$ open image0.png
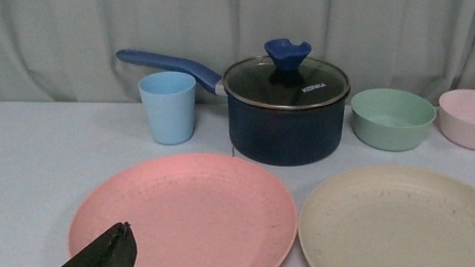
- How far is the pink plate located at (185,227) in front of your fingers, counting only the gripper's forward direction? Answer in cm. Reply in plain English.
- About 27.7 cm along the axis.
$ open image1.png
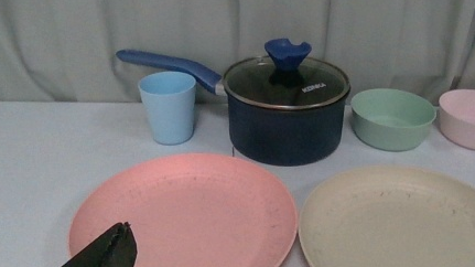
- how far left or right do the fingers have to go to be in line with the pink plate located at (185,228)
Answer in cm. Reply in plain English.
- Probably 9.1 cm to the left.
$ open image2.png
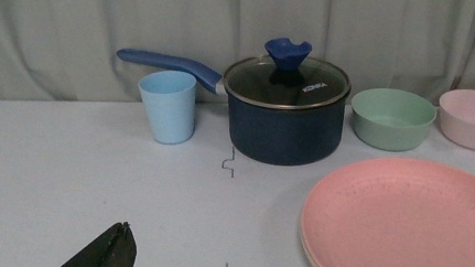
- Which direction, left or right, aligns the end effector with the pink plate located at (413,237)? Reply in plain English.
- Right!
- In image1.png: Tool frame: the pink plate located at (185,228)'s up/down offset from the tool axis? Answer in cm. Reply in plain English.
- A correction of 24.9 cm down.
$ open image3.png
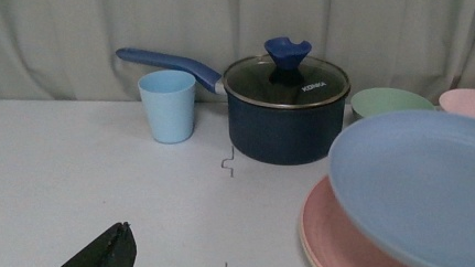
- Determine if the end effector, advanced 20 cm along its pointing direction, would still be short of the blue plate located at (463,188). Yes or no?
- Yes.
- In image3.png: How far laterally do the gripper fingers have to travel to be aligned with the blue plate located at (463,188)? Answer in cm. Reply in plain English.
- Should be 18.0 cm to the right.
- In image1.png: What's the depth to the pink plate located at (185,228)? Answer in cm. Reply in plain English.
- Roughly 46.4 cm.
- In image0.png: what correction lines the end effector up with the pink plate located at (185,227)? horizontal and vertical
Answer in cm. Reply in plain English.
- 9.1 cm to the left and 24.9 cm down should do it.
